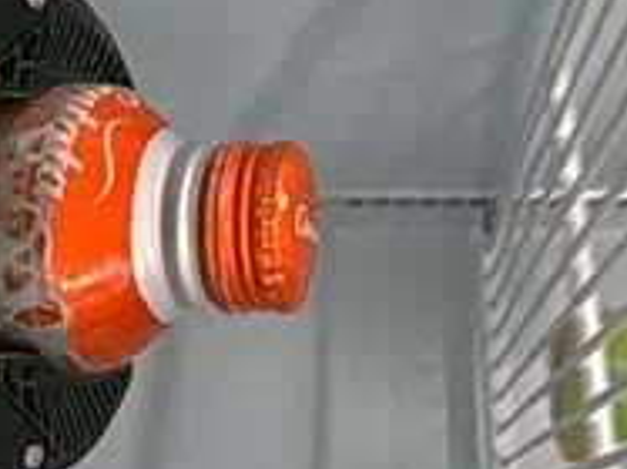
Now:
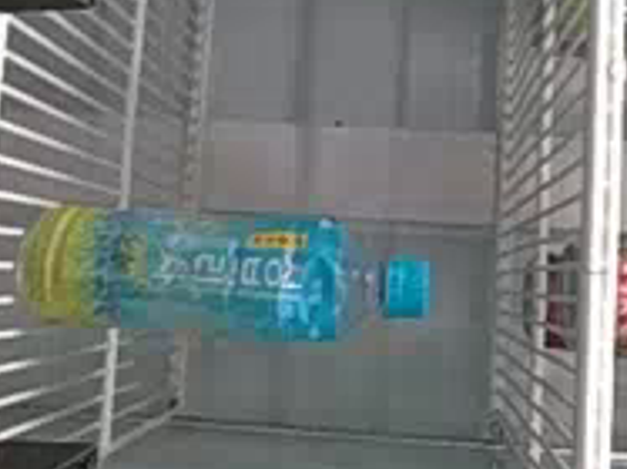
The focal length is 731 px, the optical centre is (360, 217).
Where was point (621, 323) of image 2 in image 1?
out of view
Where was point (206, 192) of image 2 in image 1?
out of view
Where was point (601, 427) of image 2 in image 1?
out of view
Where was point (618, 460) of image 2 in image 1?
out of view
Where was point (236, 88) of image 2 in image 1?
out of view
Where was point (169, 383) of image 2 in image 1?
out of view
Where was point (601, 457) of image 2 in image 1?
out of view
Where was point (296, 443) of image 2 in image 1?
out of view
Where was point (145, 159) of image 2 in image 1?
out of view
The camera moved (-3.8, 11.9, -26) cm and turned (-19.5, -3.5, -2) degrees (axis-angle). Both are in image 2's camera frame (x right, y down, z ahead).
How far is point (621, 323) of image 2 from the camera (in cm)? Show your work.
In image 1: out of view, so can't triangulate
Depth by eye: about 36.7 cm
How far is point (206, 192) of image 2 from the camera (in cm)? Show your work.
In image 1: out of view, so can't triangulate
Depth by eye: about 66.9 cm
